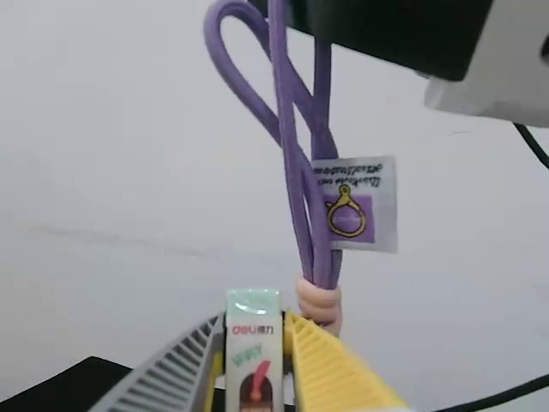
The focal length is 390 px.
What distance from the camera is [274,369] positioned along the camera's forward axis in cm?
13.7

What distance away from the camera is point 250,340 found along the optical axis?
0.139 meters

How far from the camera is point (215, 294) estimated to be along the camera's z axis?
68.3 cm

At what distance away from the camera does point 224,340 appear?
0.139 m

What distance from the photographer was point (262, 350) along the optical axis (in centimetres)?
13.9

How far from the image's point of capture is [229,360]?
0.448 feet

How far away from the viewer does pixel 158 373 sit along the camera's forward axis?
0.357 ft

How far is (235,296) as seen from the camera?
14.6cm

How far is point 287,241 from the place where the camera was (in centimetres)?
64.4
